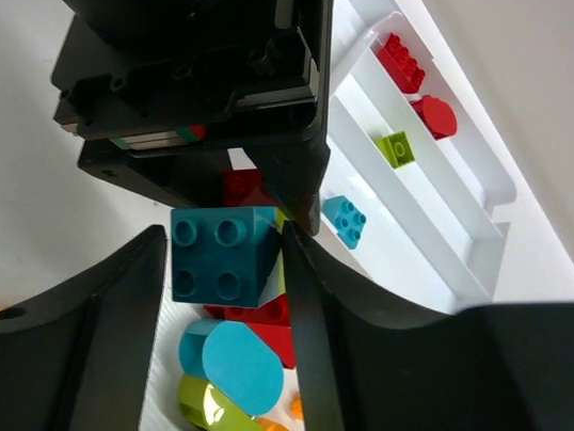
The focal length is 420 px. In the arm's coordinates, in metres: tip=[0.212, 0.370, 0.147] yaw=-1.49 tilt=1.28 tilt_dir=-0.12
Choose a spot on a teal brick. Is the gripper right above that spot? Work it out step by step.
Teal brick: at (219, 258)
Going straight down, the gripper lands at: (223, 232)
Error right in the picture: about -0.008 m
Error up in the picture: about -0.010 m
Picture right, in the arm's axes = (cos(yaw), sin(yaw)) = (cos(-1.49), sin(-1.49)) = (0.081, -0.997)
Picture up, in the arm's axes = (-sin(yaw), cos(yaw)) = (0.997, 0.081)
Move = error right * picture right + error up * picture up = -0.008 * (0.081, -0.997) + (-0.010) * (0.997, 0.081) = (-0.011, 0.007) m
New position = tip + move = (0.212, 0.370) + (-0.011, 0.007) = (0.201, 0.377) m
Length of the move = sqrt((-0.011)^2 + 0.007^2) = 0.013 m
Lined up (within 0.02 m)? 0.013 < 0.02, so yes
